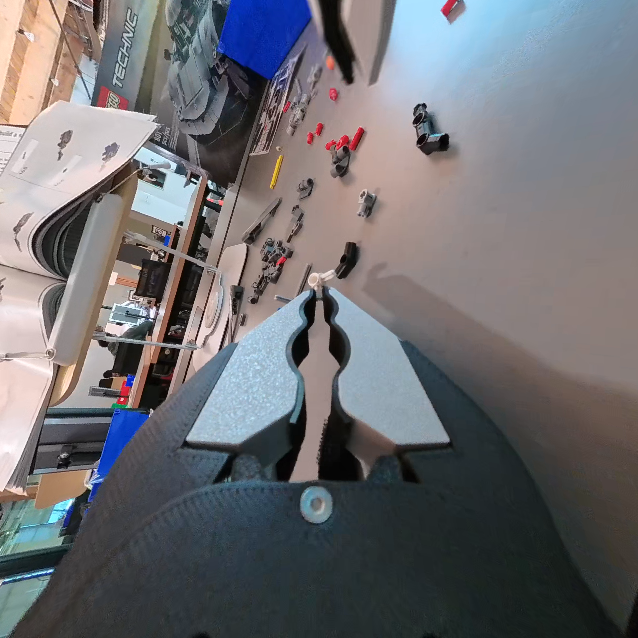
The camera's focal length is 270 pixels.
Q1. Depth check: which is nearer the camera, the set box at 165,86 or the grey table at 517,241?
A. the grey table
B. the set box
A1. A.

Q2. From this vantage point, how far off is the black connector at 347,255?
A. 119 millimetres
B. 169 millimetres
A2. B.

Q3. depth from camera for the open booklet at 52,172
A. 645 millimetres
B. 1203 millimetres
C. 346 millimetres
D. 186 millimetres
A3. C.

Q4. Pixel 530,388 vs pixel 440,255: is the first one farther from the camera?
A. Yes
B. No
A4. B.

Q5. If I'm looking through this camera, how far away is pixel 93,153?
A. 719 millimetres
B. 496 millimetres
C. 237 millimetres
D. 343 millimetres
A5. D.

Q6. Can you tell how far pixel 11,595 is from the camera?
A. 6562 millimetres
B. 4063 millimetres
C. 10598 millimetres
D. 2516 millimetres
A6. B.

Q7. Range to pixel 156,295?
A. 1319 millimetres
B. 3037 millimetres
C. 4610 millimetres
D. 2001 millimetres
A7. B.

